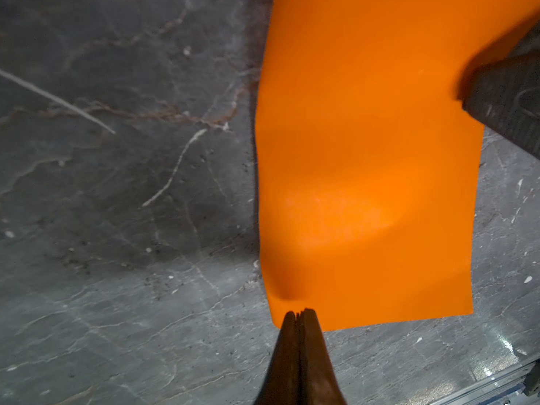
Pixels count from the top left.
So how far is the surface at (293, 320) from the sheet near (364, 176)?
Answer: 57 millimetres
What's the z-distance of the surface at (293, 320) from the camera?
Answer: 92 millimetres
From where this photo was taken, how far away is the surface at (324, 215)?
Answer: 99 millimetres
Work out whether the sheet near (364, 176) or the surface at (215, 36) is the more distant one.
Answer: The sheet near (364, 176)
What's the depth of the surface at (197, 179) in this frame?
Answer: 86 millimetres
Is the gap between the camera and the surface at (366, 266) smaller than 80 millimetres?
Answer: Nope
